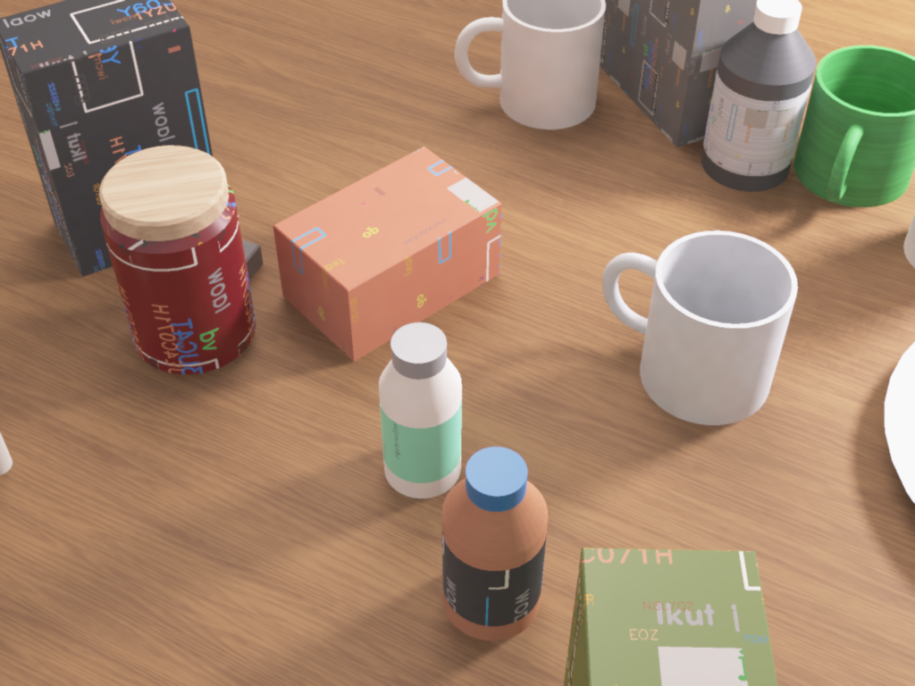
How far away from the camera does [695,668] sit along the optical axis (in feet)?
1.695

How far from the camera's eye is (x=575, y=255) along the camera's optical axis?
878mm

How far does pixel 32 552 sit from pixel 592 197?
46.2cm

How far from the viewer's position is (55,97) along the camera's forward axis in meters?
0.760

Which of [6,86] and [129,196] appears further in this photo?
[6,86]

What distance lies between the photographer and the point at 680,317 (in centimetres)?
72.0

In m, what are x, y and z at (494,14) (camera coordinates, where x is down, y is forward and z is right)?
(-0.288, 1.089, 0.032)

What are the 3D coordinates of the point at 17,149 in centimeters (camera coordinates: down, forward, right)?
(-14.9, 95.8, -33.9)

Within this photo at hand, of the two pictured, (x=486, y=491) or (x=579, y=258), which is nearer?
(x=486, y=491)

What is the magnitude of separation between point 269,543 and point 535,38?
0.432 meters

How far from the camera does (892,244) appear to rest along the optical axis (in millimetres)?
886

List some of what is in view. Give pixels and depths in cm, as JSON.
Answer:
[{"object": "bottle", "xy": [493, 547], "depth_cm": 60.9}, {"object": "box", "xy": [389, 251], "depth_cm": 78.4}]

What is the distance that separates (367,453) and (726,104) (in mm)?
366

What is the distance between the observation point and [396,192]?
2.701 ft

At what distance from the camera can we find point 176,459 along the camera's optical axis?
0.753m

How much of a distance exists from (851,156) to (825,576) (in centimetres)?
30.8

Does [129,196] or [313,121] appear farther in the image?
[313,121]

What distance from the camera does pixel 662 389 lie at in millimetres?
770
